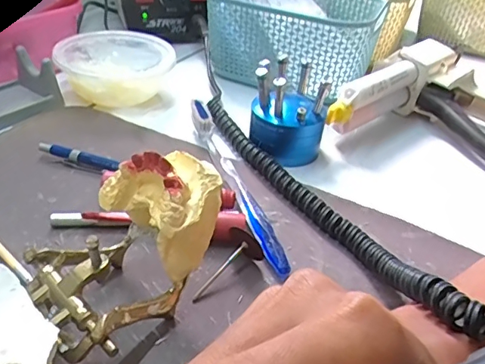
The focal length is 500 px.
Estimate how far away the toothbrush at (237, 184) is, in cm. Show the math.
Edge pixels: (192, 101), (287, 277)
True size parallel to the image plane ≈ 13.9 cm
Size in the image = sqrt((287 - 192)^2 + (277 - 101)^2) = 200 px
Depth = focal length * true size / size in the image = 500 * 13.9 / 200 = 34.8 cm
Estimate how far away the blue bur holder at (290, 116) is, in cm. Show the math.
Edge pixels: (285, 54), (285, 166)
True size parallel to the image plane ≈ 8.8 cm
Size in the image = 166 - 54 = 112 px
Depth = focal length * true size / size in the image = 500 * 8.8 / 112 = 39.3 cm
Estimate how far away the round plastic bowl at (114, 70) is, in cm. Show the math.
Edge pixels: (51, 58), (176, 58)
True size parallel to the image plane ≈ 11.4 cm
Size in the image = 176 - 51 = 125 px
Depth = focal length * true size / size in the image = 500 * 11.4 / 125 = 45.6 cm
